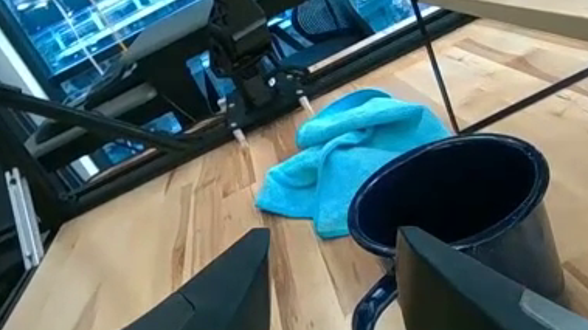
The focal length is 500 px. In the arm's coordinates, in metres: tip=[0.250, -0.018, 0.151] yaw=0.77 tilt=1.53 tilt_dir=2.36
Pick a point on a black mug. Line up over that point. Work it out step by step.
Black mug: at (453, 223)
Going straight down, the gripper lands: below the picture
Offset right in the picture ~ 0.042 m
Offset up in the picture ~ 0.178 m
Picture right, in the arm's axes = (cos(yaw), sin(yaw)) = (cos(0.77), sin(0.77)) = (0.718, 0.696)
Picture up, in the arm's axes = (-sin(yaw), cos(yaw)) = (-0.696, 0.718)
Move = offset right * picture right + offset up * picture up = 0.042 * (0.718, 0.696) + 0.178 * (-0.696, 0.718) = (-0.094, 0.157) m
New position = tip + move = (0.250, -0.018) + (-0.094, 0.157) = (0.156, 0.139) m
Length of the move = sqrt((-0.094)**2 + 0.157**2) = 0.183 m
Already lined up (within 0.02 m)? 0.183 >= 0.02, so no
